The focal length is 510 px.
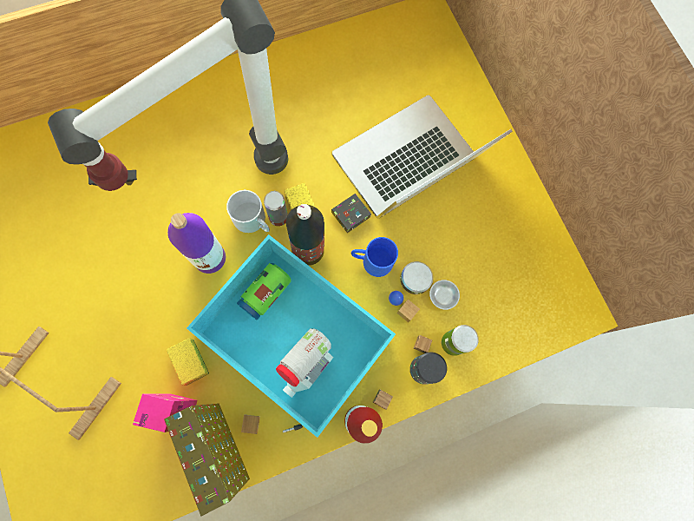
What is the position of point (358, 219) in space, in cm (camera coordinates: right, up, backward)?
(3.2, 11.3, -140.6)

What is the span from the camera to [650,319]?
49.43 inches

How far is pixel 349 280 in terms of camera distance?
1390 millimetres

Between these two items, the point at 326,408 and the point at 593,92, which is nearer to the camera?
the point at 593,92

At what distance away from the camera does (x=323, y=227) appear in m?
1.179

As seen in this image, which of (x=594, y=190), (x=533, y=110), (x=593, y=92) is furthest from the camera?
(x=533, y=110)

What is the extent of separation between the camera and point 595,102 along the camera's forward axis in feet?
3.814

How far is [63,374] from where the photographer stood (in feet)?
4.252

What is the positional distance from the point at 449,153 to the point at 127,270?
953mm

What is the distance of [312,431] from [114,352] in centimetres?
56.0

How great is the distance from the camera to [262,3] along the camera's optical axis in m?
1.405

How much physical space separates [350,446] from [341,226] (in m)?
1.045

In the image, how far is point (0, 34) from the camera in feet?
3.880

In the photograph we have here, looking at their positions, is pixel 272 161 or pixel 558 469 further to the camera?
pixel 272 161

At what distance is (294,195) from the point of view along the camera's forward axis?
1.404m

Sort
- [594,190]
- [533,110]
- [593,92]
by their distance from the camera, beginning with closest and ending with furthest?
[593,92], [594,190], [533,110]

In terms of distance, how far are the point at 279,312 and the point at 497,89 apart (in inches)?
36.13

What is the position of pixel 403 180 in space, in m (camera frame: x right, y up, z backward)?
(0.161, 0.228, -1.457)

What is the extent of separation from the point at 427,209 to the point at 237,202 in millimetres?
529

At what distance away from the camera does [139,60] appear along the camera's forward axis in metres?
1.425

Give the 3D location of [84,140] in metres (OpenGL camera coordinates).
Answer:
(-0.494, 0.226, -0.966)

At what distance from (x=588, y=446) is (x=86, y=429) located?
4.109ft

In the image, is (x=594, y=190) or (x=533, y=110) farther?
(x=533, y=110)
